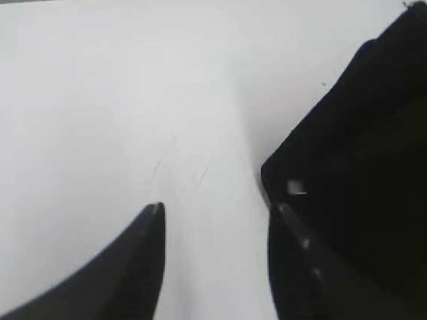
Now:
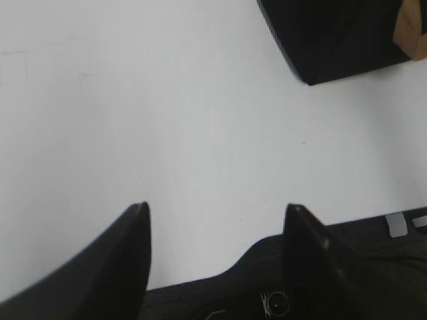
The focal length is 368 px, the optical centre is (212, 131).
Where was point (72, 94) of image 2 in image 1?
out of view
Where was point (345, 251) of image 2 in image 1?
on the gripper
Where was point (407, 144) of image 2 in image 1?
out of view
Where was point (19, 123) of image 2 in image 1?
out of view
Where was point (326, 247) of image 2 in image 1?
on the gripper
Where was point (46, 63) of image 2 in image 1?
out of view
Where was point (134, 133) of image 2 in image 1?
out of view
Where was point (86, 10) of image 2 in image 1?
out of view
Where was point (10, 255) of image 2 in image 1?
out of view
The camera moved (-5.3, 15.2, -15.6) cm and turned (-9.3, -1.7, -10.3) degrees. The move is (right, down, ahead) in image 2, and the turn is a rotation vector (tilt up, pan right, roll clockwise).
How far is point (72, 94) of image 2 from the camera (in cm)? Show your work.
Same point in image 1: out of view, so can't triangulate
Depth by eye: about 37.5 cm
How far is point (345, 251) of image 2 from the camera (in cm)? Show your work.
Same point in image 1: it moves with the camera, so can't triangulate
Depth by eye: about 8.9 cm
